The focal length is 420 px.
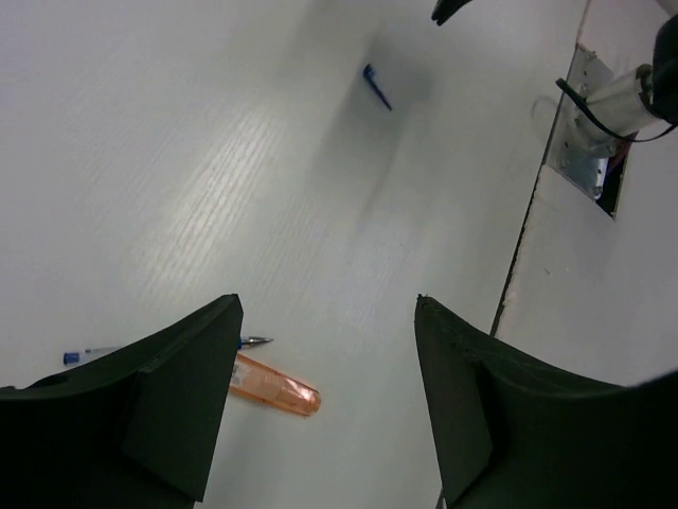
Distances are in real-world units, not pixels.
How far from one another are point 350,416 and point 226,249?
0.551ft

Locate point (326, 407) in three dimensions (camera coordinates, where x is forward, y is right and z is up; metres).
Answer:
(0.333, -0.013, -0.123)

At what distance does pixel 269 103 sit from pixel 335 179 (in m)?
0.087

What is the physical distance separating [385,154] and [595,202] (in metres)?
0.296

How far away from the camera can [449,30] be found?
461 millimetres

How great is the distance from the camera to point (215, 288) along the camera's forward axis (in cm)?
31.5

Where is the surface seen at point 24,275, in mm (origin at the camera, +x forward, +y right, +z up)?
(268, -208, -13)

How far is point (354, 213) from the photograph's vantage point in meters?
0.374

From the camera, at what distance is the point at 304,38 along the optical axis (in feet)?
1.259

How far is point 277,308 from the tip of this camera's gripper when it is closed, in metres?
0.189

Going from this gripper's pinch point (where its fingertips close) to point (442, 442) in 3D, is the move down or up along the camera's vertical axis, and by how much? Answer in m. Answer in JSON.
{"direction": "down", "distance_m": 0.033}

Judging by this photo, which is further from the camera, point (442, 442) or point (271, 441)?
point (271, 441)

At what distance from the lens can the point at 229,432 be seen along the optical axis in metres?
0.301

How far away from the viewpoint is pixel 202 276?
0.313 metres

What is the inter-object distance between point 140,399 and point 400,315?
31.1cm

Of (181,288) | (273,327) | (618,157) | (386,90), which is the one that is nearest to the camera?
(181,288)

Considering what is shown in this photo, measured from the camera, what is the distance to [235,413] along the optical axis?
305 millimetres

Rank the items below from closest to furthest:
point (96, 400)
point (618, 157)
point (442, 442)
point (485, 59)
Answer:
point (96, 400), point (442, 442), point (485, 59), point (618, 157)

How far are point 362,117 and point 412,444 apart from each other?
30.1 centimetres

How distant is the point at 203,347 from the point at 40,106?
278 mm

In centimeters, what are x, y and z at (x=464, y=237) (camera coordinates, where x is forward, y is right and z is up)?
(41.9, 12.3, 1.8)

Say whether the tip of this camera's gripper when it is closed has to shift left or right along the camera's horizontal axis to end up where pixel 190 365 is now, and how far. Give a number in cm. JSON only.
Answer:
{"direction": "left", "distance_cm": 3.1}

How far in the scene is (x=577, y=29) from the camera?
0.561m

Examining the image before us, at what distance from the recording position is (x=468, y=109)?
1.485 feet

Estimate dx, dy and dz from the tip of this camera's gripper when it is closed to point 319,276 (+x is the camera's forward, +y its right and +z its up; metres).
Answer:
(0.200, -0.013, 0.001)

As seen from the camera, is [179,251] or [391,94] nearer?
[179,251]

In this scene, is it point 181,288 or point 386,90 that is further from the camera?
point 386,90
